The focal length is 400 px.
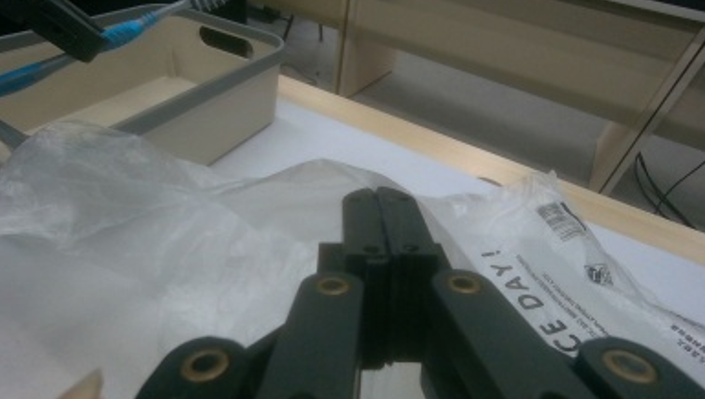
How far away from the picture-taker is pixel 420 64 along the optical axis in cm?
249.8

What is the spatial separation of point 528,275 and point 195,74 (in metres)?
0.443

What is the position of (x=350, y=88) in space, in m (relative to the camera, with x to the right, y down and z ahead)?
(-0.011, -0.555, 1.988)

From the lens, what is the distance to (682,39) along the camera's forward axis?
1.217 m

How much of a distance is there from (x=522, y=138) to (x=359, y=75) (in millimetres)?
871

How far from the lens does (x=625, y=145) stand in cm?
146.9

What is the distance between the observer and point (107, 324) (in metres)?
0.251

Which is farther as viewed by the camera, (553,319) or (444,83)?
(444,83)

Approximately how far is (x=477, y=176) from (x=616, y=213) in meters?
0.159

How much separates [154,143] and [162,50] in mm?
250

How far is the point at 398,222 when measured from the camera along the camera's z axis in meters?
0.092

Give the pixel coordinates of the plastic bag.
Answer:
(134, 204)

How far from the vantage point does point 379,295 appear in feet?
0.259

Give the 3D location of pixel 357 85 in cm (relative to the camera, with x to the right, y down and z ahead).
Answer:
(2.7, -58.7, 203.5)

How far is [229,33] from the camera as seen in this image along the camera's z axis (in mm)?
449

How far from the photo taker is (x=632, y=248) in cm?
38.5

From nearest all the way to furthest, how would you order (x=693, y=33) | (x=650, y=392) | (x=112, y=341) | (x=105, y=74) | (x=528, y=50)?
(x=650, y=392)
(x=112, y=341)
(x=105, y=74)
(x=693, y=33)
(x=528, y=50)
